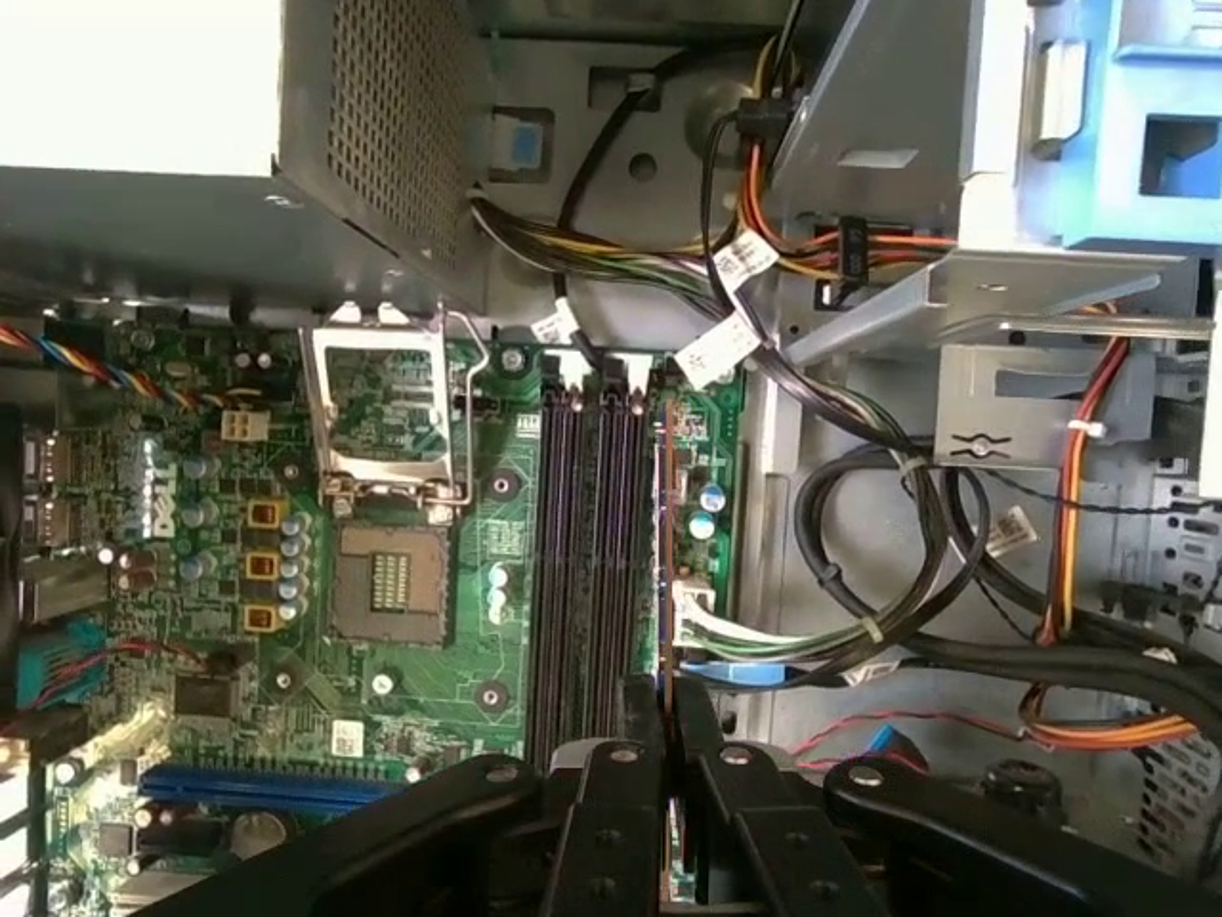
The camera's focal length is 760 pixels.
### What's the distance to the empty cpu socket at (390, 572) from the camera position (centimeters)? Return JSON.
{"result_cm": 26.6}

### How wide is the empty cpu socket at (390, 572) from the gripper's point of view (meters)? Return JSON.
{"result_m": 0.040}

